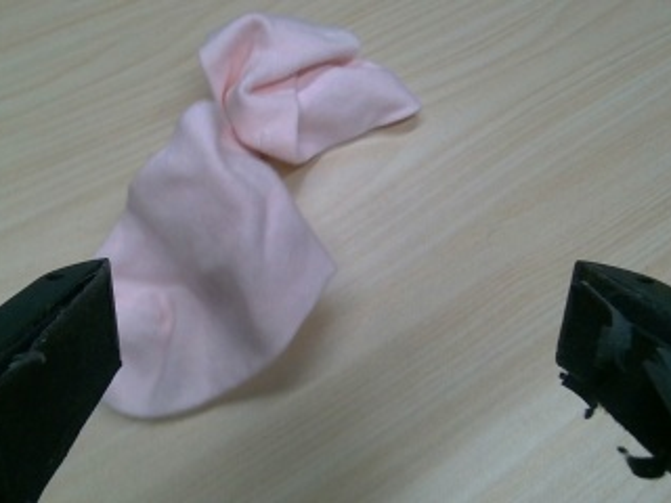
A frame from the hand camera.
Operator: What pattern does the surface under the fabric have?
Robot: It has a light wood-grain pattern with fine streaks.
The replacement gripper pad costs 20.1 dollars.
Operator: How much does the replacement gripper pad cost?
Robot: 20.1 dollars
Operator: What's the range from the camera to the pink cloth located at (237,221)? Measure in mm.
Robot: I'd estimate 145 millimeters.
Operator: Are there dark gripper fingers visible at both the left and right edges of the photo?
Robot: Yes, a dark finger shows at each side edge.
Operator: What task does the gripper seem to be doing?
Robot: Possibly picking up a piece of fabric
